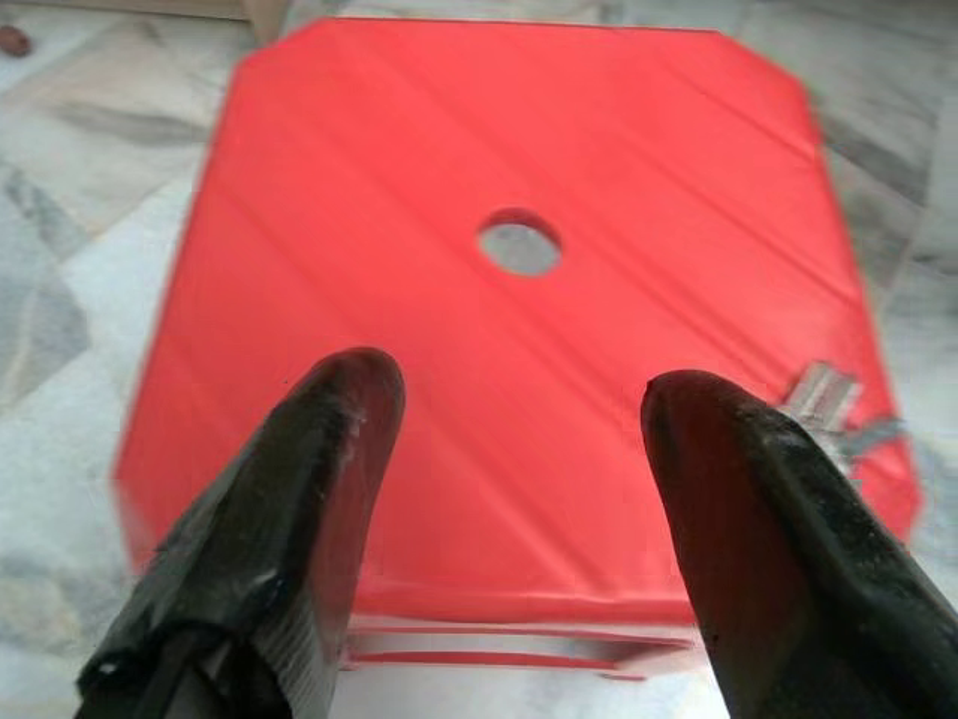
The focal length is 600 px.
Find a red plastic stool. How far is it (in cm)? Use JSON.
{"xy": [377, 141], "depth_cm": 25.8}
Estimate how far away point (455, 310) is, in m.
0.223
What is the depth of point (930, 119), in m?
0.857
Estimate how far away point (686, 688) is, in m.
0.547
